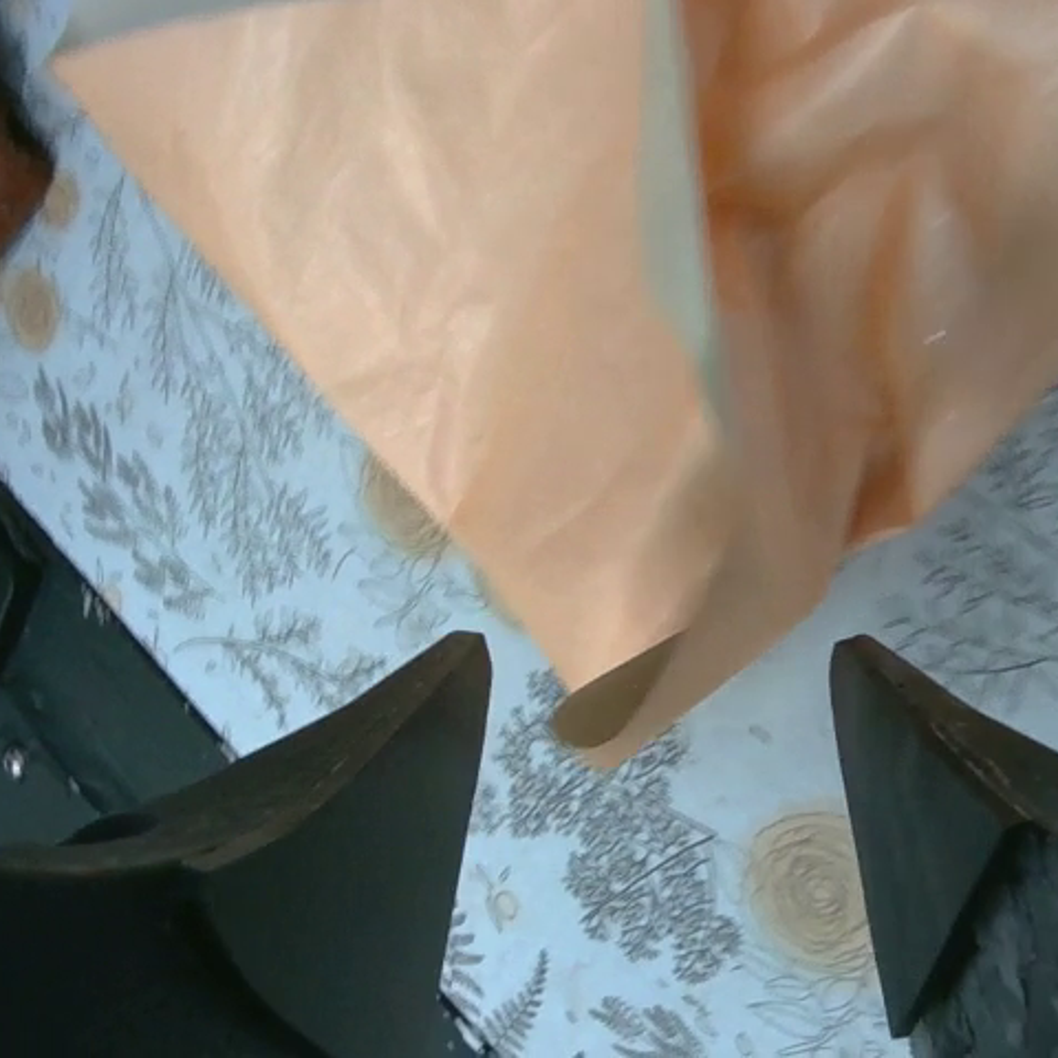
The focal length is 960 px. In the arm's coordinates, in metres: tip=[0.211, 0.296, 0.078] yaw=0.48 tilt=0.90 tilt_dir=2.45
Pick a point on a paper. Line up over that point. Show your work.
Paper: pixel (962, 159)
Where the gripper would land: (730, 630)
Offset right in the picture ≈ 0.039 m
Offset up in the picture ≈ 0.081 m
Picture right, in the arm's axes = (cos(yaw), sin(yaw)) = (cos(0.48), sin(0.48)) = (0.887, 0.462)
Picture up, in the arm's axes = (-sin(yaw), cos(yaw)) = (-0.462, 0.887)
Move = offset right × picture right + offset up × picture up = 0.039 × (0.887, 0.462) + 0.081 × (-0.462, 0.887) = (-0.003, 0.090) m
New position = tip + move = (0.211, 0.296) + (-0.003, 0.090) = (0.208, 0.386) m
Length of the move = √((-0.003)² + 0.090²) = 0.090 m
Lined up before the move (within 0.02 m)? 0.090 ≥ 0.02, so no
